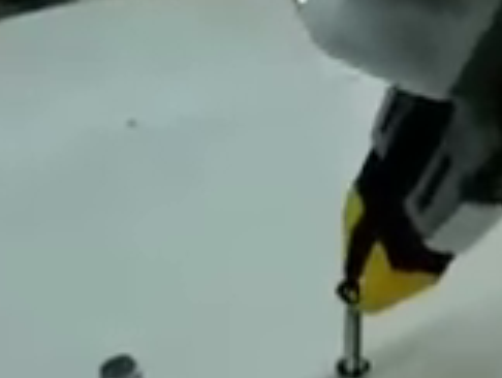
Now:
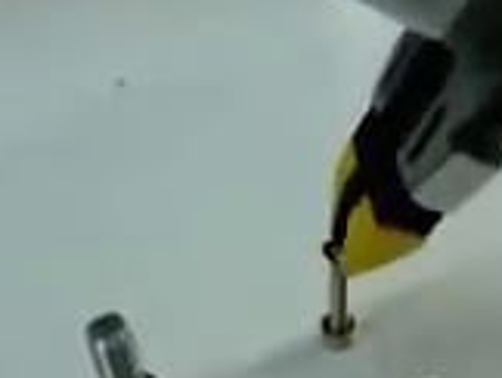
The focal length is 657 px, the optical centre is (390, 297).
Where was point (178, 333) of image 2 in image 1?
[189, 372]
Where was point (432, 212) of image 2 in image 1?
[444, 254]
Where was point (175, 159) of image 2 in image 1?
[186, 199]
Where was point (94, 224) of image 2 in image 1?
[106, 262]
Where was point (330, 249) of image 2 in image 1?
[344, 290]
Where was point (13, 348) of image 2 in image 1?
out of view
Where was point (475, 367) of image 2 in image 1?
out of view
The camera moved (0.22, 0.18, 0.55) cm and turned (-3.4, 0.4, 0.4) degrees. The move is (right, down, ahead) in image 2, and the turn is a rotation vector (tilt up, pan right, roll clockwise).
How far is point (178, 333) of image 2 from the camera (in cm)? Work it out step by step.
Same point in image 1: (189, 372)
Lens distortion: too large to triangulate
Estimated depth ≈ 33.5 cm
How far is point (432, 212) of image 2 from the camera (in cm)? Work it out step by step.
Same point in image 1: (444, 254)
Lens distortion: small
Without the rotation = (444, 254) rotated by (3.4, -0.4, -0.4) degrees = (439, 214)
Parallax in x = 439 - 432 = 7 px, too small to triangulate
Estimated depth ≈ 25.5 cm
